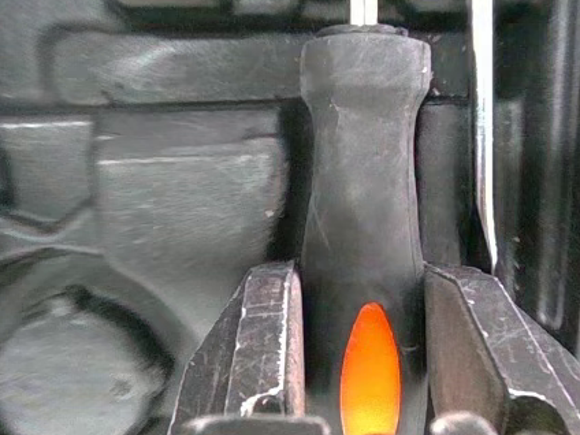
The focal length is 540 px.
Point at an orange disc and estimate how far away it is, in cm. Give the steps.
Pixel: (372, 367)
Opposite edges: (342, 374), (400, 374)
Apparent size = 400 - 342 = 58 px
True size ≈ 1.0 cm
Depth = focal length × true size / apparent size = 540 × 1.0 / 58 = 9.3 cm
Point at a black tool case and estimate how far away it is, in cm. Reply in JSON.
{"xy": [101, 147], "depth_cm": 9.5}
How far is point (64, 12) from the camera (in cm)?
9.4
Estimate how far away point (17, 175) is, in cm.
9.6
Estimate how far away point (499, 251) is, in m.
0.112
